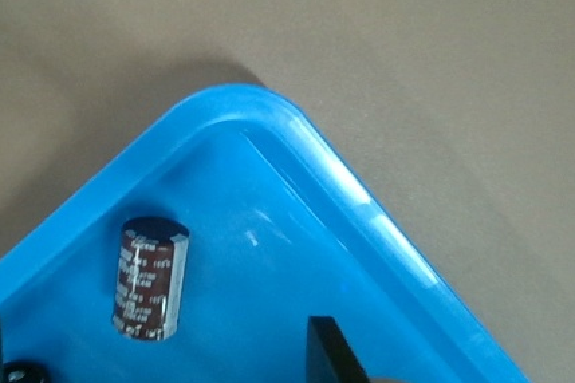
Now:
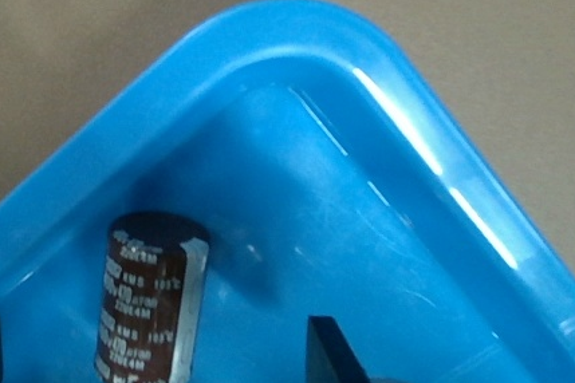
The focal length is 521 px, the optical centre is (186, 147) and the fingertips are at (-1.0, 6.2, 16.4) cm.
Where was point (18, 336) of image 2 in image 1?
[54, 307]
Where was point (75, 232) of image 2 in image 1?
[97, 231]
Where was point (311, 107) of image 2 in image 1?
[257, 147]
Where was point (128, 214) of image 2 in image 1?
[134, 219]
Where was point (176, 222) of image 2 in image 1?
[166, 223]
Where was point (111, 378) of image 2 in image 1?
[125, 328]
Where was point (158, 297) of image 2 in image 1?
[156, 273]
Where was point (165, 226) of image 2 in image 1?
[159, 226]
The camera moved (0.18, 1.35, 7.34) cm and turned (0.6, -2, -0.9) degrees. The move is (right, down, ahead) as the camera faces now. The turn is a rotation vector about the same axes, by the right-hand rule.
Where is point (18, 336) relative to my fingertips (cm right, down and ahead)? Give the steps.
In image 1: (54, 307)
Lens distortion: small
Corrected for the turn = (54, 307) rotated by (-0.6, 2, 0.9) degrees = (70, 310)
Disparity in x = 70 − 18 = 52 px
Pixels from centre = 70 − 186 = -116 px
Depth = (focal length × move right − pixels from centre × move ahead) / disparity = (521 × 0.18 − (-116) × 7.34) / 52 = (93.78 − (-851.44)) / 52 = 945.22 / 52 = 18.2 cm
Right of the camera = (x − centre x) × depth / focal length = (18 − 186) × 18.2 / 521 = -5.9 cm
Down from the camera = (y − centre y) × depth / focal length = (336 − 147) × 18.2 / 521 = 6.6 cm
Offset = (right, down, depth) − fingertips = (-5.9, 6.6, 18.2) − (-1.0, 6.2, 16.4) = (-4.9, 0.4, 1.8) cm
Between the fingers? no
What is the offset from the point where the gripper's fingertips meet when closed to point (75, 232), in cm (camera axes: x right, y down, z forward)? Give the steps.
In image 1: (97, 231)
Lens distortion: small
Corrected for the turn = (97, 231) rotated by (-0.6, 2, 0.9) degrees = (114, 235)
Disparity in x = 114 − 75 = 39 px
Pixels from centre = 114 − 186 = -72 px
Depth = (focal length × move right − pixels from centre × move ahead) / disparity = (521 × 0.18 − (-72) × 7.34) / 39 = (93.78 − (-528.48)) / 39 = 622.26 / 39 = 16.0 cm
Right of the camera = (x − centre x) × depth / focal length = (75 − 186) × 16.0 / 521 = -3.4 cm
Down from the camera = (y − centre y) × depth / focal length = (232 − 147) × 16.0 / 521 = 2.6 cm
Offset = (right, down, depth) − fingertips = (-3.4, 2.6, 16.0) − (-1.0, 6.2, 16.4) = (-2.4, -3.6, -0.4) cm
Between the fingers? no
